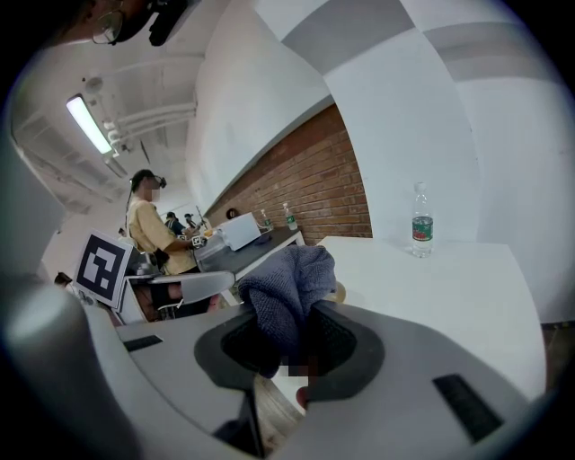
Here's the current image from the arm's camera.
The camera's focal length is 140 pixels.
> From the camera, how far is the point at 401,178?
Estimated at 35.2 centimeters.
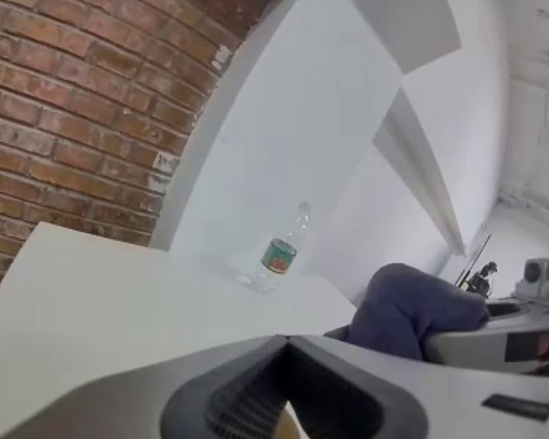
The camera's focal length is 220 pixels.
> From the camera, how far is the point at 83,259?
Estimated at 27.7 centimeters.
